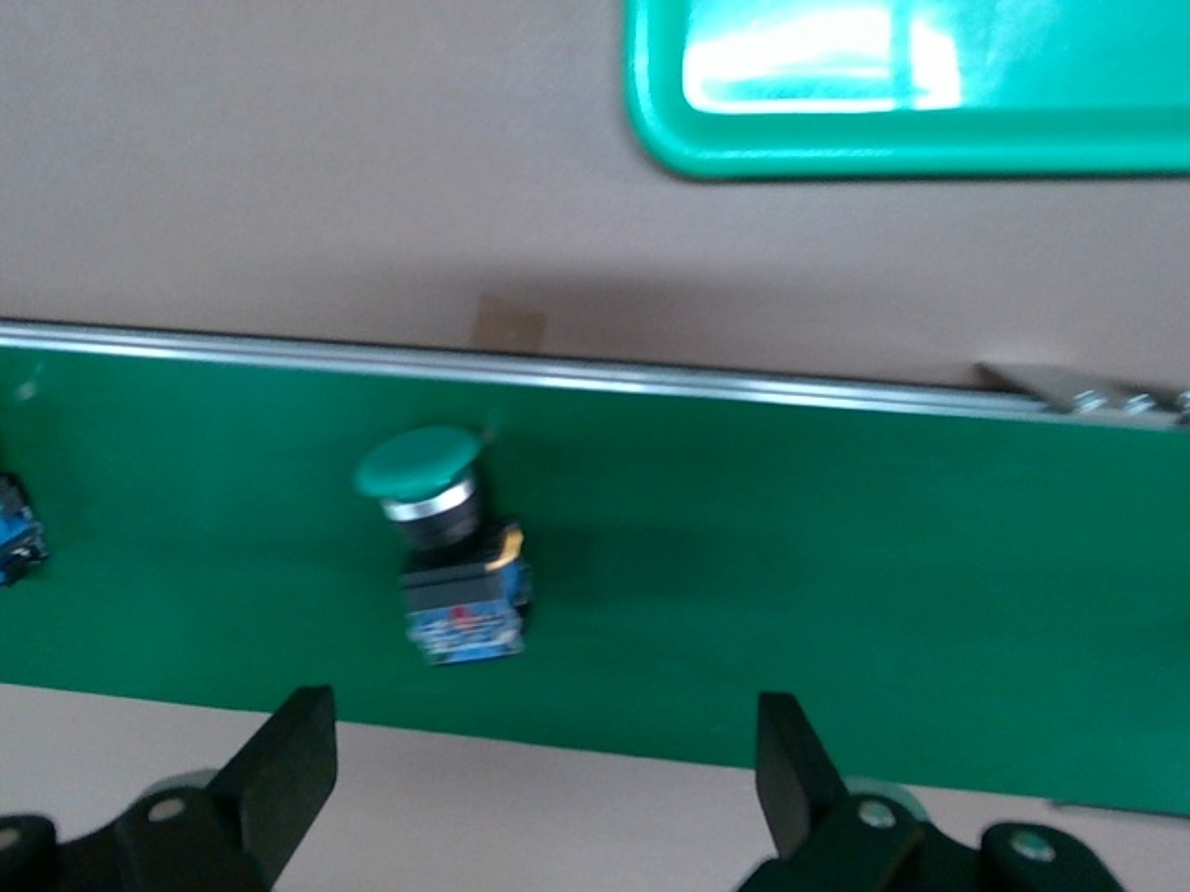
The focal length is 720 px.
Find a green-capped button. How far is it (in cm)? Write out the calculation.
Location: (419, 463)
Opposite edges: (355, 486), (480, 444)
Size in pixels = √((480 − 355)² + (486 − 444)²) = 132 px
Real size ≈ 4.3 cm
Distance from the camera = focal length × real size ÷ size in pixels = 720 × 4.3 ÷ 132 = 23.5 cm
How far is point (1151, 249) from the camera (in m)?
0.265
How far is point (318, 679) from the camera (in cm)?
28.1
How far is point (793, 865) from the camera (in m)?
0.089
